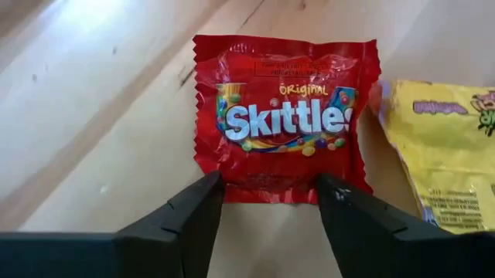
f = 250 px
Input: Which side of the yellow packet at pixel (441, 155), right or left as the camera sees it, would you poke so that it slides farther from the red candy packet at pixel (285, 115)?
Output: left
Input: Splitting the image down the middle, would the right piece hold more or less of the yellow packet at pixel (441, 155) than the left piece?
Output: more
